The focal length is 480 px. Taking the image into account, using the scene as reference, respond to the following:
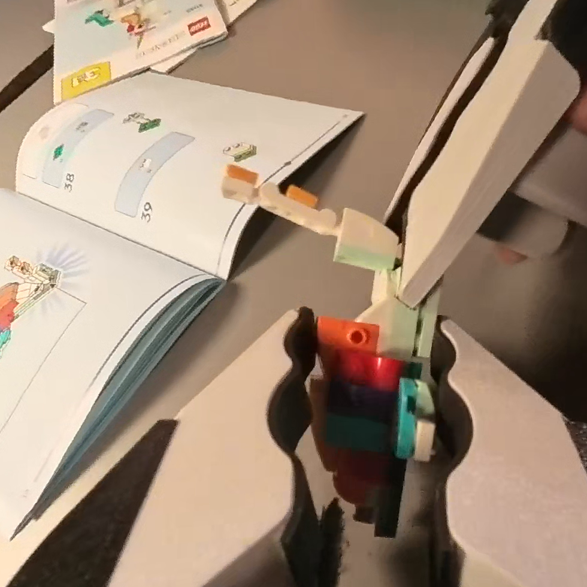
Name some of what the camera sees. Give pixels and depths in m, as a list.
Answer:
- open booklet (45, 280): 0.242 m

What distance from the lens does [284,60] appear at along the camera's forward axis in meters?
0.331

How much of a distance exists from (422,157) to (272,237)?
0.327 feet

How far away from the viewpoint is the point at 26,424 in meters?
0.203

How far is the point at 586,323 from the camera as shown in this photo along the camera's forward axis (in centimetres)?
15.8

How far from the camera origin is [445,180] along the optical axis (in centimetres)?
12.0

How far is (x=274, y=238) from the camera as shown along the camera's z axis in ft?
0.777

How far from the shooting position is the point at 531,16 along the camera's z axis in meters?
0.125

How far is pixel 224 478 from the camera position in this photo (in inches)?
3.14

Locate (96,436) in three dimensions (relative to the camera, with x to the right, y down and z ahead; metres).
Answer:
(-0.075, 0.059, 0.198)

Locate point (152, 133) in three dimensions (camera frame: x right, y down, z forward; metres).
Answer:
(-0.070, -0.081, 0.292)

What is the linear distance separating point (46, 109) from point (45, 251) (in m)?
0.173

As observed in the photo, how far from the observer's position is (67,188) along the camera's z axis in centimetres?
29.7
